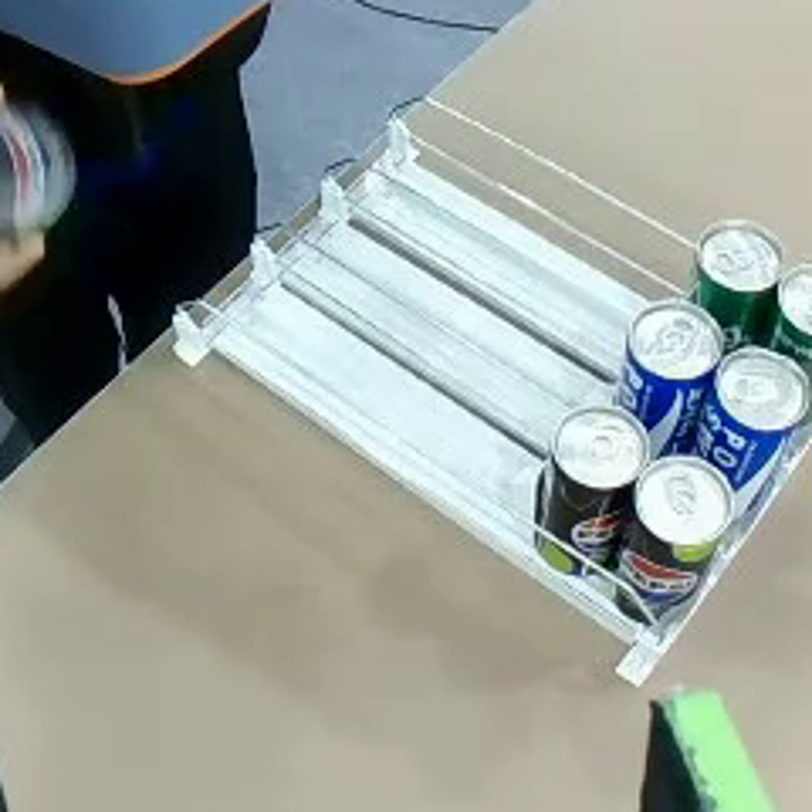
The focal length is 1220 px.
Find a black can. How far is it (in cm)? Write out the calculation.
Location: (603, 451)
Edge pixels: (543, 474), (626, 502)
Size in pixels = sqrt((626 - 543)^2 + (502 - 474)^2) = 88 px
Real size: about 4.7 cm
Depth = focal length * real size / size in pixels = 1220 * 4.7 / 88 = 65.2 cm
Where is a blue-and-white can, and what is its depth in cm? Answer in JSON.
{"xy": [762, 387], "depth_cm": 61.2}
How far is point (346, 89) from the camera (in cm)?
222.4
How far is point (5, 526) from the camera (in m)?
0.76
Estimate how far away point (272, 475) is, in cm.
76.7
